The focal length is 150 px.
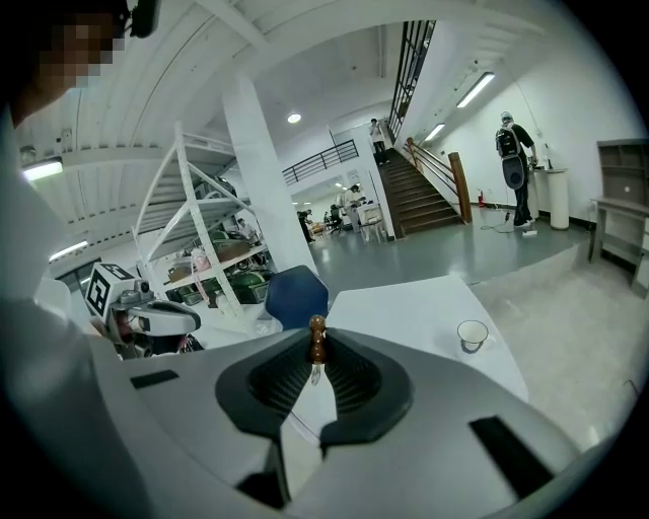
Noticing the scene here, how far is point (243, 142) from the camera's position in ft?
3.138

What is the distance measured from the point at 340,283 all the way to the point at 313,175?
6204 millimetres

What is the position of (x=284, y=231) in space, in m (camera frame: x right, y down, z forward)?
(-0.318, -0.196, 1.189)

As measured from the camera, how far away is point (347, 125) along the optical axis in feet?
19.558

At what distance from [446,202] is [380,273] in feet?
8.083

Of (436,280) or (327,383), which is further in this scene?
(436,280)

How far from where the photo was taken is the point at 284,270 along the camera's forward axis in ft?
3.979

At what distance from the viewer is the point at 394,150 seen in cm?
511.0

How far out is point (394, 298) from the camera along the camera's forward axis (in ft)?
2.146

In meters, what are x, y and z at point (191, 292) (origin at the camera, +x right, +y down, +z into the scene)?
(-1.768, 0.482, 1.630)

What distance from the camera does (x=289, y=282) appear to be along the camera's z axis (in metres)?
1.072

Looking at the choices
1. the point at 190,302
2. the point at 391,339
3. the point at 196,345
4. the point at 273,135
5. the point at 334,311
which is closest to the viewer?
the point at 391,339

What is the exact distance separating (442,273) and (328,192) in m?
6.867

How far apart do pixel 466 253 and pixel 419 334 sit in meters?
1.665

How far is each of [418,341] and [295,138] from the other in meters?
8.770

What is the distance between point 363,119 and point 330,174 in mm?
3249

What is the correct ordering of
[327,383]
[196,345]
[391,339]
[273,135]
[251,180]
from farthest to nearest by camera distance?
[273,135] > [196,345] > [251,180] > [391,339] > [327,383]

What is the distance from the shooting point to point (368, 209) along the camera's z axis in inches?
122.15

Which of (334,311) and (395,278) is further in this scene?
(395,278)

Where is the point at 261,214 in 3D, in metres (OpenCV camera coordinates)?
(-0.483, -0.320, 1.101)

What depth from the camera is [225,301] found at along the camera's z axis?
3.355 feet

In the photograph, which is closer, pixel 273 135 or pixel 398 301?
pixel 398 301

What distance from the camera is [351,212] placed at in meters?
4.507
